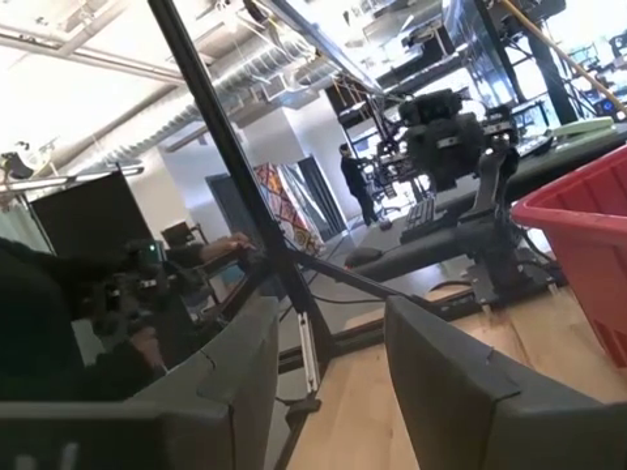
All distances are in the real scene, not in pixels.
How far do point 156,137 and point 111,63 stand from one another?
122.1 cm

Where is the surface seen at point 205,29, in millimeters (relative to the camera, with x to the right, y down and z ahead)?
(-1217, -2319, 4686)

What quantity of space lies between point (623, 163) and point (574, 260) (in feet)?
0.504

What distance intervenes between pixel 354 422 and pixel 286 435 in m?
0.117

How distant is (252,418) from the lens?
70mm

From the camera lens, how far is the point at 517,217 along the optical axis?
47.5 centimetres

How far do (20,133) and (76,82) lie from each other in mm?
789

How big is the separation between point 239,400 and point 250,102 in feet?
21.434

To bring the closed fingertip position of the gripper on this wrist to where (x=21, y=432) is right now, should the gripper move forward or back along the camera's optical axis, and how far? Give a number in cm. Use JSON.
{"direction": "back", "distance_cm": 7.6}

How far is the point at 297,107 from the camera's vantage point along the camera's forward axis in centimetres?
640.4

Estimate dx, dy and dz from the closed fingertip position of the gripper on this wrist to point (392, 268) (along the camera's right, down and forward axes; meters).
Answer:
(0.202, 0.069, 1.016)

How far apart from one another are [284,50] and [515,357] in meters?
5.438

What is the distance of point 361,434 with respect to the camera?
0.562m

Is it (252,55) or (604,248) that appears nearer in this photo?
(604,248)

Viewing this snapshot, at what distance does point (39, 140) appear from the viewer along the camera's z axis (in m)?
4.482

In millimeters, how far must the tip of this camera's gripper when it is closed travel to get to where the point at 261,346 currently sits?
37

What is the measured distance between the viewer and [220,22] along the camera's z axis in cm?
470.1

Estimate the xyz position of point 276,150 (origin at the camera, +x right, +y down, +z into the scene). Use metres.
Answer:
(-0.569, -1.274, 6.364)

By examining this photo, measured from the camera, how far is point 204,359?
69mm

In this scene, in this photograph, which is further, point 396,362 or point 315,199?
point 315,199

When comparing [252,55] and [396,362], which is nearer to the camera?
[396,362]

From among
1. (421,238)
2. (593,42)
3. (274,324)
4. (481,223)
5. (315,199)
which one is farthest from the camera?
(315,199)

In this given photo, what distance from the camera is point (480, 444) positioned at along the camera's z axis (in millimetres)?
64

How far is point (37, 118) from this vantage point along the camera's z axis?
4284mm

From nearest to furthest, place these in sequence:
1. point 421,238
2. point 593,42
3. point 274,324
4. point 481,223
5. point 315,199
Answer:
1. point 274,324
2. point 481,223
3. point 421,238
4. point 593,42
5. point 315,199

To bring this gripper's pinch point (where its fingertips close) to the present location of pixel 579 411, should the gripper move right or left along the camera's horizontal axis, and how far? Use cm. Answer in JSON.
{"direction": "right", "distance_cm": 2.2}

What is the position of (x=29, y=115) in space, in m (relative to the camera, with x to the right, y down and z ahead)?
(-2.931, -1.234, 4.193)
